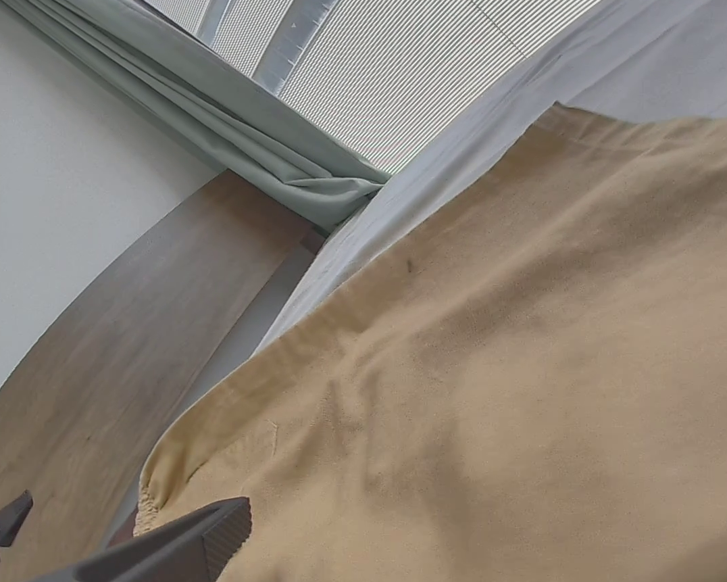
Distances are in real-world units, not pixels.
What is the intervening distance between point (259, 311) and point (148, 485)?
802mm

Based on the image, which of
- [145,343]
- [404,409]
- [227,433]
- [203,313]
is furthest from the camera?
[203,313]

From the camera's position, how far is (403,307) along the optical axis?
0.644 feet

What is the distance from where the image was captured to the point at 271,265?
116.0 cm

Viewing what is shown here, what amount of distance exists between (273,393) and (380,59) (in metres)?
1.028

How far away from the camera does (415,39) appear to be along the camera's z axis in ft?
2.856

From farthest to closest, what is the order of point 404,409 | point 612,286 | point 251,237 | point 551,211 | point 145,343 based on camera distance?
point 251,237 > point 145,343 > point 551,211 > point 404,409 > point 612,286

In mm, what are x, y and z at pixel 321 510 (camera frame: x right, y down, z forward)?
(-17, 79, 113)

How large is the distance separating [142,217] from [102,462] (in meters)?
0.735

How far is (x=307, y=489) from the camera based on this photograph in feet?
0.424

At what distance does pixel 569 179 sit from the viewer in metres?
0.149

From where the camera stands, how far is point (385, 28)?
0.875 metres

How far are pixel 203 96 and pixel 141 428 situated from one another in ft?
3.354

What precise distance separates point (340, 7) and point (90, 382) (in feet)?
3.886

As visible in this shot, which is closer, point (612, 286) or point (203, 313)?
point (612, 286)

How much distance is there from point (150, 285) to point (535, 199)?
3.361 ft

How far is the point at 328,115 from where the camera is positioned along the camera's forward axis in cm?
109.5

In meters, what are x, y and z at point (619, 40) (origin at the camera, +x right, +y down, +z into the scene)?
(0.231, -0.246, 0.240)

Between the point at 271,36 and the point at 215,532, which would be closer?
the point at 215,532

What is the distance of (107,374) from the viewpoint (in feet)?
2.472

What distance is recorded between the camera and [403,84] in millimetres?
961

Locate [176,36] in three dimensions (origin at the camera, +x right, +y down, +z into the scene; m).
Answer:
(-0.637, -0.844, 0.970)

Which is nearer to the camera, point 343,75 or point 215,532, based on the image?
point 215,532
